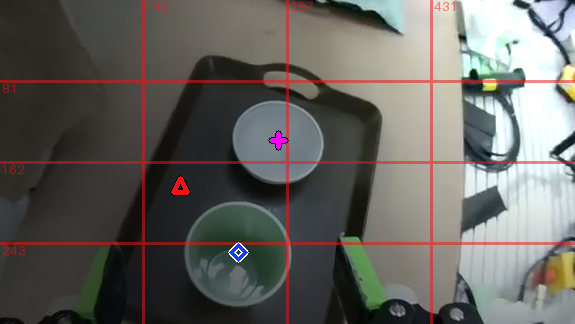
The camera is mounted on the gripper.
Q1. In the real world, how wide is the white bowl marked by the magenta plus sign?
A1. The real width of the white bowl marked by the magenta plus sign is roughly 11.5 cm.

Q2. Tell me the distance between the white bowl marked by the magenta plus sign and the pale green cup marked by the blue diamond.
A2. As the crow flies, the white bowl marked by the magenta plus sign to the pale green cup marked by the blue diamond is 16.0 cm.

